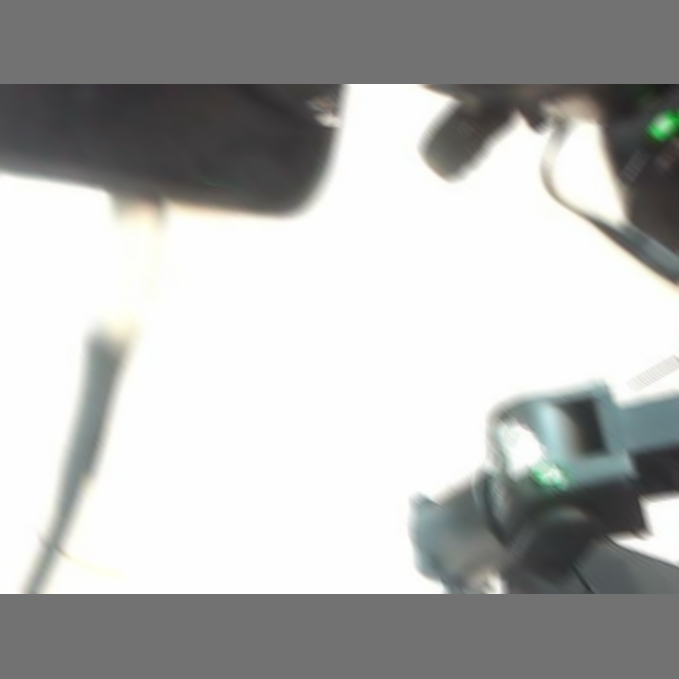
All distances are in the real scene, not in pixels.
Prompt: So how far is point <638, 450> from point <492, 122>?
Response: About 25.9 centimetres.

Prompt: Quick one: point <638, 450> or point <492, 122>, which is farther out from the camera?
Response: Point <638, 450>.

